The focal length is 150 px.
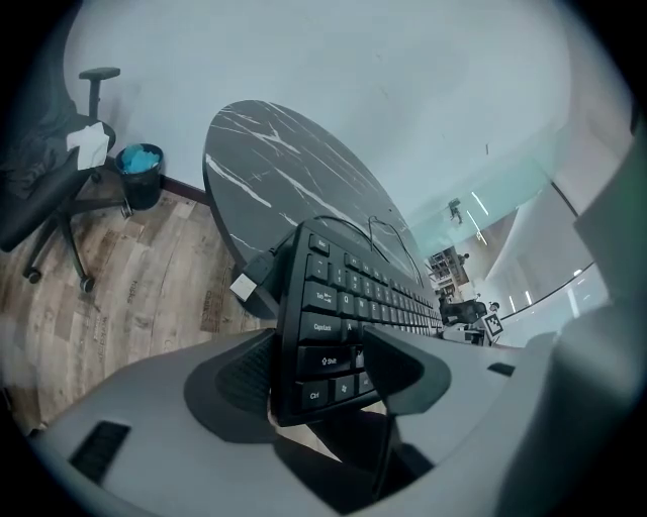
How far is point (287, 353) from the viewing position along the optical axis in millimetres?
87

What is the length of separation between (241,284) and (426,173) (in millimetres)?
1061

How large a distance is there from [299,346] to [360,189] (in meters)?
0.399

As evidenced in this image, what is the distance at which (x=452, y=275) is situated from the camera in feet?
10.770

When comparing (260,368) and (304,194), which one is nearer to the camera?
(260,368)

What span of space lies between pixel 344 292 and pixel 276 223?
0.086 m

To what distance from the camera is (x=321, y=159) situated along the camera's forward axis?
30.4 centimetres

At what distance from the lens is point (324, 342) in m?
0.100

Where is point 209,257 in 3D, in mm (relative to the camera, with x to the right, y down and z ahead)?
(-606, 11, 712)

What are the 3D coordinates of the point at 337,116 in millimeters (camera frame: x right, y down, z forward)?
(58, -568, 492)

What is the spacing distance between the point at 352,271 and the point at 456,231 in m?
1.435

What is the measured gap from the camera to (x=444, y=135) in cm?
53.7

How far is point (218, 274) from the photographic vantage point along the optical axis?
71.3 cm

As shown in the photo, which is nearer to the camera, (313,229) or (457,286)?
(313,229)

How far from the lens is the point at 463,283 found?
309.6 centimetres

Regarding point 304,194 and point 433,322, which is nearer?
point 304,194

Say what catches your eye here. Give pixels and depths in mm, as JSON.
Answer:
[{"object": "keyboard", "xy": [344, 303], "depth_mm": 114}]

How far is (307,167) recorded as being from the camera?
23.6 cm
